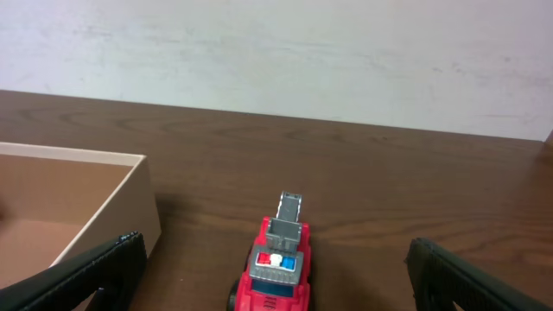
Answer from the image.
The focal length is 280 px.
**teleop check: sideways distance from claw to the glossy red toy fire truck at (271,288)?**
I'd say 0.002 meters left.

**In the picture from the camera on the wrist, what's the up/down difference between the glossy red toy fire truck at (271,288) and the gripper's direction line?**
Around 0.108 meters down, I think.

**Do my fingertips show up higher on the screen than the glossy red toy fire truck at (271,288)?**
Yes.

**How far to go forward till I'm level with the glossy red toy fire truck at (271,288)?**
I'd say 0.078 meters.

